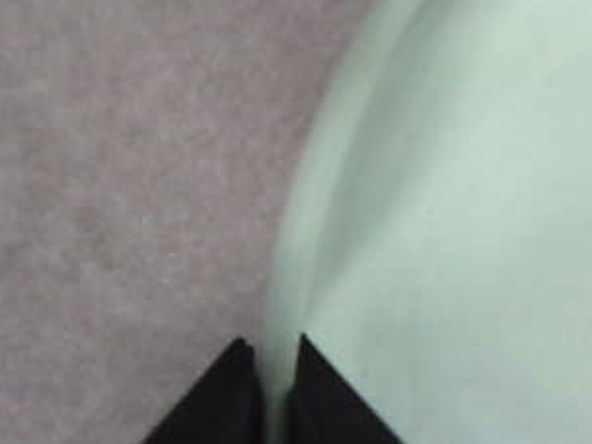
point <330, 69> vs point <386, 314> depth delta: 115 mm
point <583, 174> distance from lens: 155 mm
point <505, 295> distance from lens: 155 mm
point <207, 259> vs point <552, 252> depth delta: 104 mm
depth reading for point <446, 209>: 146 mm
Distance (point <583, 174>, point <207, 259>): 132 mm
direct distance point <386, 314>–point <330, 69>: 130 mm
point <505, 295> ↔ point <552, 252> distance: 11 mm
